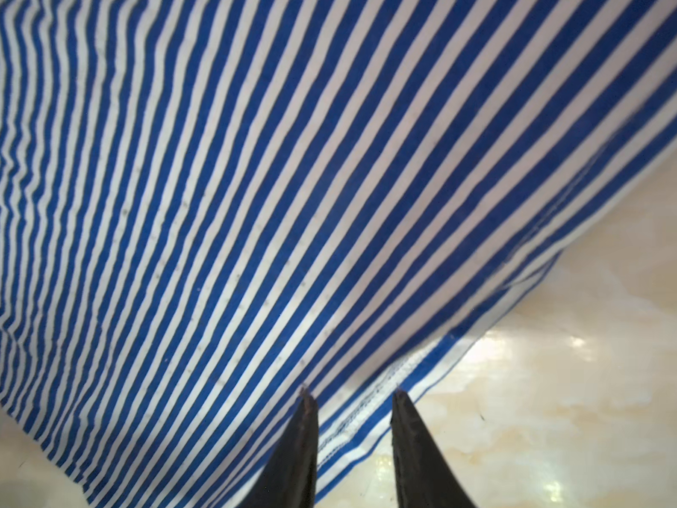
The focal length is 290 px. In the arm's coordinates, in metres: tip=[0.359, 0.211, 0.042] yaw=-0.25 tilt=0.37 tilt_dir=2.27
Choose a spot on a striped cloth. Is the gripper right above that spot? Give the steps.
Striped cloth: pixel (266, 195)
Spot straight below the gripper: (379, 357)
Offset right in the picture ≈ -0.048 m
Offset up in the picture ≈ 0.063 m
Picture right, in the arm's axes = (cos(yaw), sin(yaw)) = (cos(-0.25), sin(-0.25)) = (0.969, -0.247)
Picture up, in the arm's axes = (-sin(yaw), cos(yaw)) = (0.247, 0.969)
Move = offset right × picture right + offset up × picture up = -0.048 × (0.969, -0.247) + 0.063 × (0.247, 0.969) = (-0.031, 0.073) m
Goal = tip + move = (0.359, 0.211) + (-0.031, 0.073) = (0.328, 0.284) m
Distance to move = √((-0.031)² + 0.073²) = 0.079 m
Lined up (within 0.02 m)? 0.079 ≥ 0.02, so no
